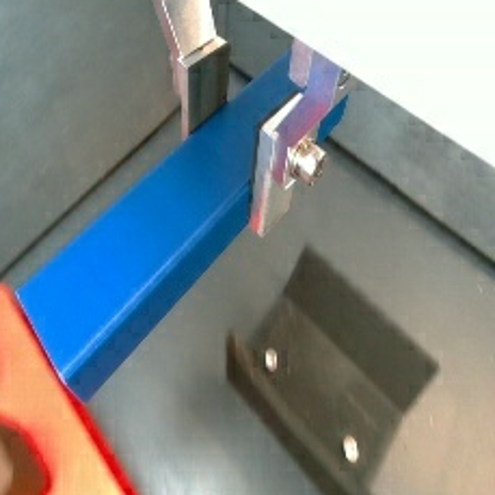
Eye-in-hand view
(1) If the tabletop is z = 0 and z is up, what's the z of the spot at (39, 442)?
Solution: Its height is 0.050 m.
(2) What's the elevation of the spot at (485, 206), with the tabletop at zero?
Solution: It's 0.028 m up.
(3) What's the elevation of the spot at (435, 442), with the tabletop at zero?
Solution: Its height is 0.000 m.
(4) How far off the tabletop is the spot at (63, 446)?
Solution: Its height is 0.050 m.
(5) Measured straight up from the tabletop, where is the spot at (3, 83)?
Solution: It's 0.087 m up.
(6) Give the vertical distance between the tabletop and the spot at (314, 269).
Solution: It's 0.031 m up.
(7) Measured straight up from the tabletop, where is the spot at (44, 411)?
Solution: It's 0.050 m up.
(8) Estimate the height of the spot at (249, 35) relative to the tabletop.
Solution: Its height is 0.032 m.
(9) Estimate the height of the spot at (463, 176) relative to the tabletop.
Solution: It's 0.035 m up.
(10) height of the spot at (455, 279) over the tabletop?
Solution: It's 0.000 m up.
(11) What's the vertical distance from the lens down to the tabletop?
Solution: It's 0.288 m up.
